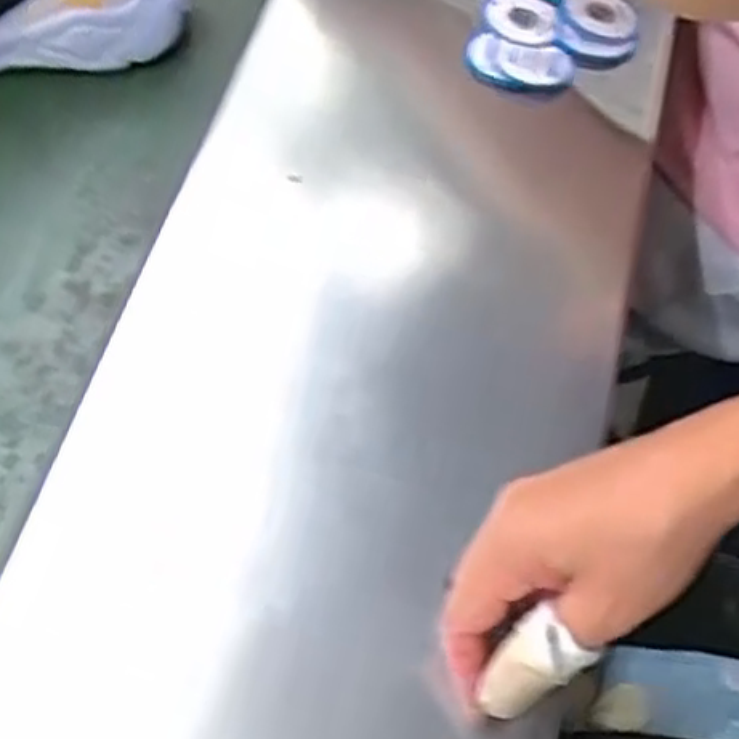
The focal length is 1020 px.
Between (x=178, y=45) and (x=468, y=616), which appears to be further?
(x=178, y=45)

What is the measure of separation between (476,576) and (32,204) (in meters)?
0.316

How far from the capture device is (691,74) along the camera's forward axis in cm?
60.3

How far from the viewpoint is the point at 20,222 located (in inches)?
21.02

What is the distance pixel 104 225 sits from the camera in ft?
1.767

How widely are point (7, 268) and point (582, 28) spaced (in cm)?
34.6

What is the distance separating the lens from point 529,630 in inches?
14.73

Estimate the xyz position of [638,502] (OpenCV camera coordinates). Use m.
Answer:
(0.093, 0.046, 0.355)

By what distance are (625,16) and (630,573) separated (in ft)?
1.173

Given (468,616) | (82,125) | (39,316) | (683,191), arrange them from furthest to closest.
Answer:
(683,191) → (82,125) → (39,316) → (468,616)

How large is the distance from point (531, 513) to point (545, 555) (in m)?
0.015

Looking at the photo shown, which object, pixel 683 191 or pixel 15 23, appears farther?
pixel 683 191

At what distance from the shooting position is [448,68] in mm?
631

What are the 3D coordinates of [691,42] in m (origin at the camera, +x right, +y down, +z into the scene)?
(0.183, -0.186, 0.581)

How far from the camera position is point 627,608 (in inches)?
13.91

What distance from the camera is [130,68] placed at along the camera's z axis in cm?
59.1

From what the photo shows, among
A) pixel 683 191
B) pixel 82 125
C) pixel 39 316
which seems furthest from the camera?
pixel 683 191

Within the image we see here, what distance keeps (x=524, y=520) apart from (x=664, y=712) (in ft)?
0.466

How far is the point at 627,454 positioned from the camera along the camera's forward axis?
37.0 centimetres

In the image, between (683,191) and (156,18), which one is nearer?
(156,18)

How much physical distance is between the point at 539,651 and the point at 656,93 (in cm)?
33.3

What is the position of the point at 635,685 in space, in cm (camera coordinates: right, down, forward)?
(11.7, 13.9, 45.4)

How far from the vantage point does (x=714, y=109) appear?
0.610m
